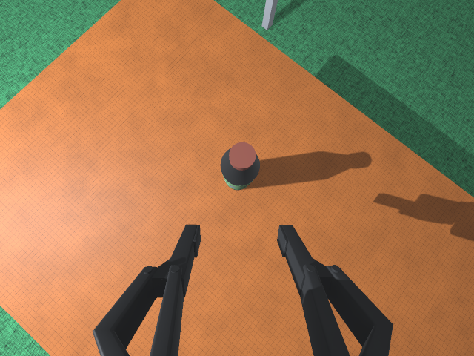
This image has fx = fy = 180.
the bottle near [241, 162] from fingertips, gripper axes ... Right 0.5 centimeters, up 3.9 centimeters and forward 7.0 centimeters
point [193, 185] left/right of gripper ... Left
point [274, 248] left/right from fingers ... Right 8.0 centimeters
in-plane offset from the tool axis to point [241, 59] ... Right 2.1 centimeters and up 19.3 centimeters
Wrist-cam up/down from the tool axis toward point [274, 248] ... Down
jaw tips to point [241, 59] forward along the approach axis ... 36.7 centimeters
